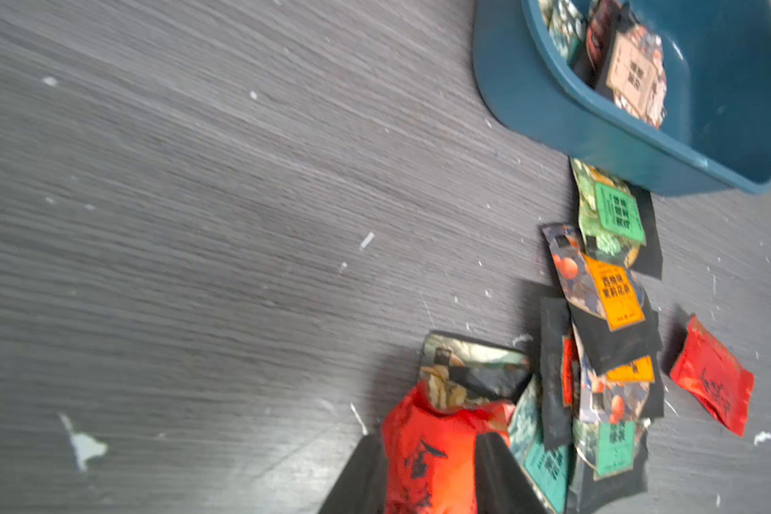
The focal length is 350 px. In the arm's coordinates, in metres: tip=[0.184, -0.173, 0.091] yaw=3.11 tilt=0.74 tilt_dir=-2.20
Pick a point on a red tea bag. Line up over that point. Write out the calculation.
Red tea bag: pixel (418, 486)
Spot straight below the gripper: (345, 393)
Gap right in the image ≈ 0.019 m
Gap up in the image ≈ -0.027 m
Image right, in the arm's axes = (cos(yaw), sin(yaw)) = (cos(3.11), sin(3.11)) = (-1.000, 0.032)
Image up, in the arm's axes = (-sin(yaw), cos(yaw)) = (-0.032, -1.000)
Move = gap right · image right + gap up · image up = 0.019 · (-1.000, 0.032) + (-0.027) · (-0.032, -1.000) = (-0.018, 0.028) m
New position = tip + move = (0.184, -0.173) + (-0.018, 0.028) = (0.166, -0.145) m
Distance to move = √((-0.018)² + 0.028²) = 0.033 m
Lined up already (within 0.02 m)? 0.033 ≥ 0.02, so no
